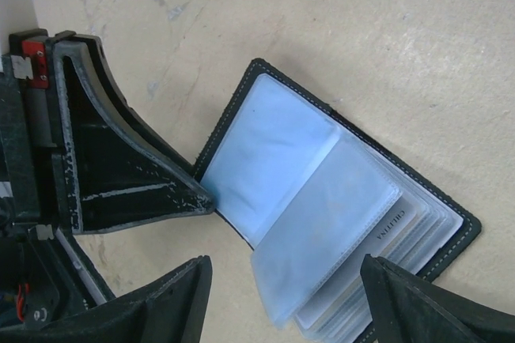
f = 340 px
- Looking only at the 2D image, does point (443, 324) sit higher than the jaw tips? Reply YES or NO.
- NO
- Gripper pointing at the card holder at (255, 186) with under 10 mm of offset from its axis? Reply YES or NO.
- NO
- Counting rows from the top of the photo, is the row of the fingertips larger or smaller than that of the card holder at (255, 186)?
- larger
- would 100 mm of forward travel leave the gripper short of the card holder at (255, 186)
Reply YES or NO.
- NO
